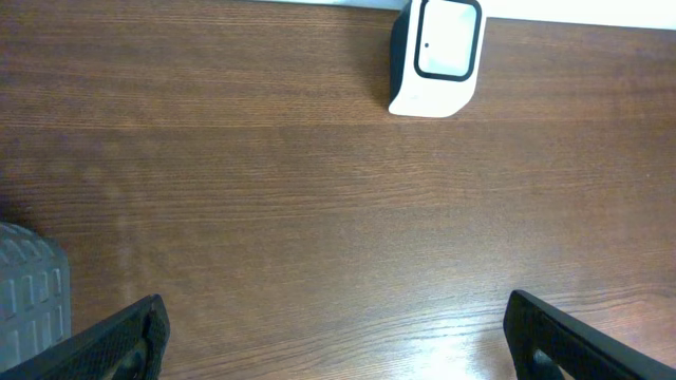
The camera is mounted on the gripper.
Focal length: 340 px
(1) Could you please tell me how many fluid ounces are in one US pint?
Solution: There are 16 US fluid ounces in one US pint.
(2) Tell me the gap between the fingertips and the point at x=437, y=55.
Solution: about 349 mm
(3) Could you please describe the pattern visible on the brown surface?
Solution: It has a wood grain pattern of fine, darker streaks running roughly from side to side.
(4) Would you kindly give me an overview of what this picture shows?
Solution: The picture looks down on a mostly empty brown surface with a wood grain look. A white device with a dark-framed, pale square face sits near the top edge, and part of a grey, basket-like plastic item with slots shows at the left. Two dark gripper fingers reach in from the bottom corners.
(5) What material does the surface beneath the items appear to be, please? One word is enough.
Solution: Wood
